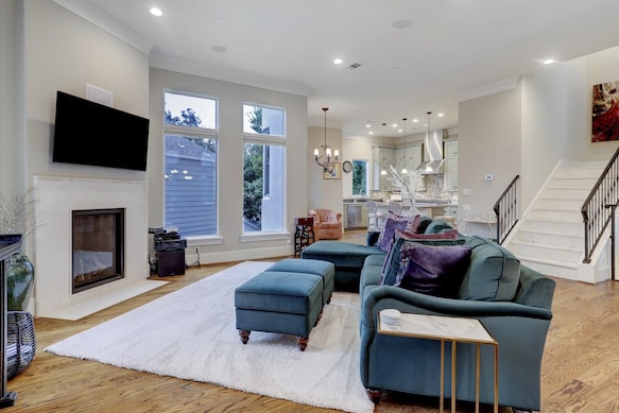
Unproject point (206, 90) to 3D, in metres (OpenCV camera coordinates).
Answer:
(-1.78, -2.00, 5.58)

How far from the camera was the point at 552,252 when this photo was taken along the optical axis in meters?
5.33

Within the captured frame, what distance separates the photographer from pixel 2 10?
3.05 meters

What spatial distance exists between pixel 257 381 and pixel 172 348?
867 millimetres

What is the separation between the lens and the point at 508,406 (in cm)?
176

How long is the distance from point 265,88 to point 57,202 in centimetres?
397

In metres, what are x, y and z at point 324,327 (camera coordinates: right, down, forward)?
(0.13, 1.10, 3.00)

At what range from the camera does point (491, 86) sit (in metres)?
6.29

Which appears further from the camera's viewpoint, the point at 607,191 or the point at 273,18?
the point at 607,191

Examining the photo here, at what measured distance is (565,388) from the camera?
2119mm

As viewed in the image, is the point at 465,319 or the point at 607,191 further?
the point at 607,191

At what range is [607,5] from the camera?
145 inches

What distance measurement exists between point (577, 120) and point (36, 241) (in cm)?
956

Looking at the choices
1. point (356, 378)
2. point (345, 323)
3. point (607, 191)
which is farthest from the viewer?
point (607, 191)

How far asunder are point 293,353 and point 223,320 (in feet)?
3.16

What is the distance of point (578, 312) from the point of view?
11.4ft

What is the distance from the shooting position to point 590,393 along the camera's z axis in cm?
206

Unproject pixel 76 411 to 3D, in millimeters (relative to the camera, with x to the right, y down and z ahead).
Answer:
(-1327, 1167, 1878)

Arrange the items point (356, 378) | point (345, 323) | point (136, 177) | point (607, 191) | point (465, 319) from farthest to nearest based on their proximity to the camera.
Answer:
point (607, 191) > point (136, 177) > point (345, 323) > point (356, 378) > point (465, 319)

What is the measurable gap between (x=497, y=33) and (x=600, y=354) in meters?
3.86

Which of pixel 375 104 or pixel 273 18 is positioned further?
pixel 375 104

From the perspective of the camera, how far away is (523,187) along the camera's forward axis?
610 centimetres

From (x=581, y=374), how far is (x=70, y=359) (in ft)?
12.0
